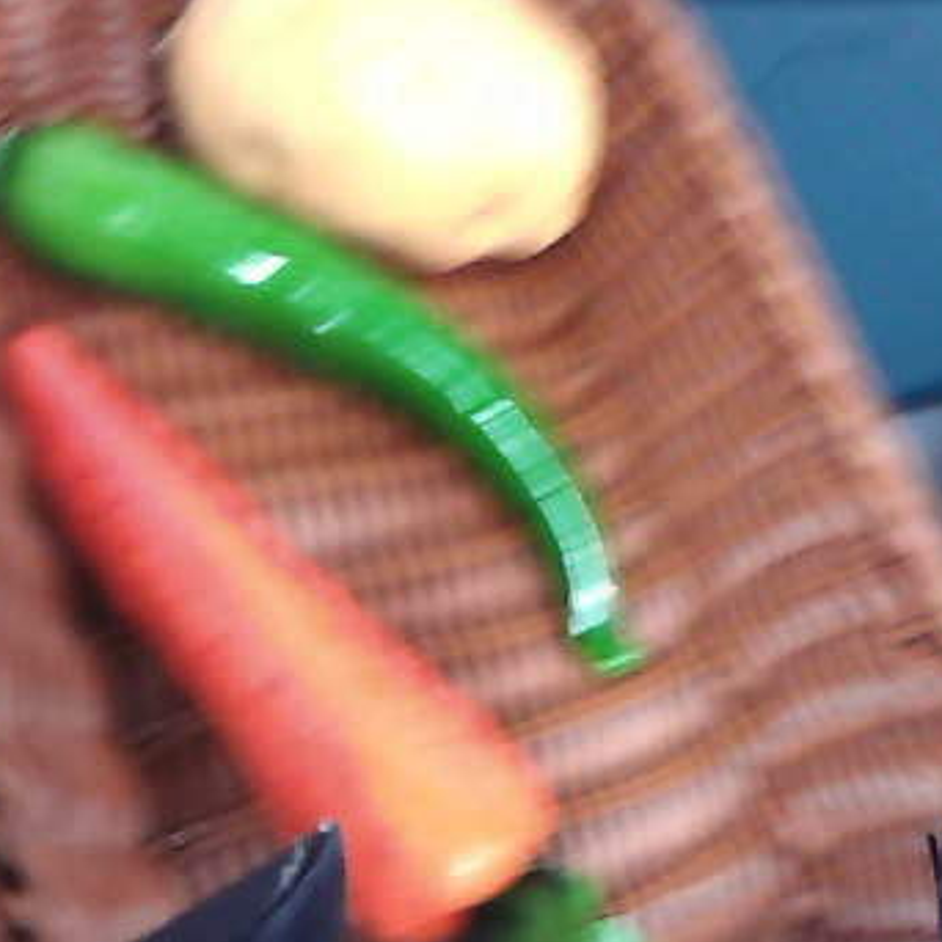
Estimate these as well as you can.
<question>Which one, the green vegetable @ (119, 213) or the wicker basket @ (835, 695), is farther from the gripper's fingertips?</question>
<answer>the green vegetable</answer>
<question>Tell me if the gripper is on the right or left side of the carrot as shown in the photo.</question>
<answer>right</answer>
<question>On the screen, to get to the carrot, which vertical direction does the green vegetable need to take?</question>
<answer>down</answer>
<question>i'm wondering: would 0.2 m forward leave the fingertips short of the carrot?</question>
<answer>nope</answer>
